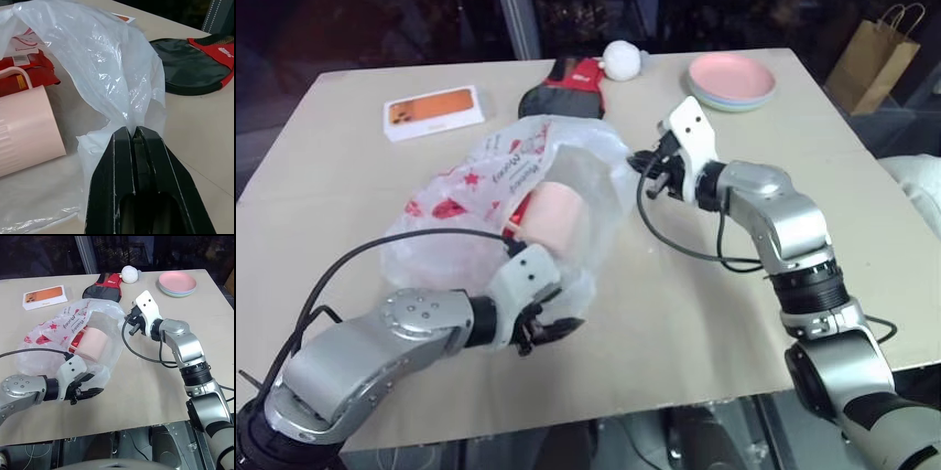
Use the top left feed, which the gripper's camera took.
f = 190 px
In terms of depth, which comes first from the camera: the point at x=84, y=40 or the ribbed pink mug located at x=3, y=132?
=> the point at x=84, y=40
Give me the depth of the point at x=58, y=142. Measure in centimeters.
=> 17.8 centimeters
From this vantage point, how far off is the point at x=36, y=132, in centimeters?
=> 17.0 centimeters
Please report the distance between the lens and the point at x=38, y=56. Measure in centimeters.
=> 22.7 centimeters
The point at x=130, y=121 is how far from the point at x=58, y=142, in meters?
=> 0.100 meters
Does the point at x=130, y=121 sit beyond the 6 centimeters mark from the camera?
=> yes
